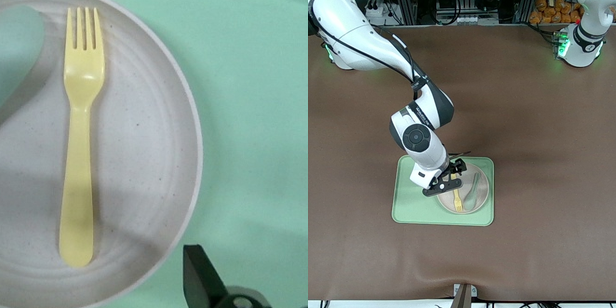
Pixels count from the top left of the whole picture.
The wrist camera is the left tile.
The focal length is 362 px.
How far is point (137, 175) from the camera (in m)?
0.23
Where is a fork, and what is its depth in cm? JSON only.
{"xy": [80, 149], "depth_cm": 22.4}
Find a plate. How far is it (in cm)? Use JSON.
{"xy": [146, 177], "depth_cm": 22.8}
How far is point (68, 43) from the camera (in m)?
0.22
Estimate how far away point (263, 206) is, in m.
0.22
